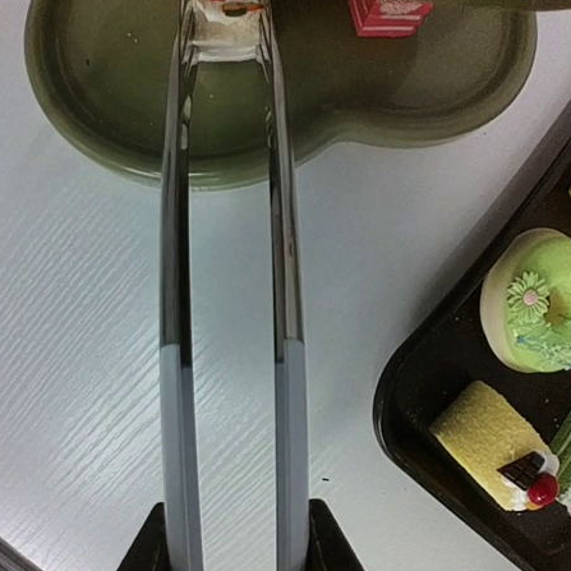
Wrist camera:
(1) Would a small leftward shift of the gripper, as seen by the wrist camera, take it away from or toward the red cake?
1) toward
2) away from
Solution: 2
(2) Imagine wiping the image blank with a sideways stroke beginning at the left border. Does the red cake vanish ahead of the centre point?
1) no
2) yes
Solution: 1
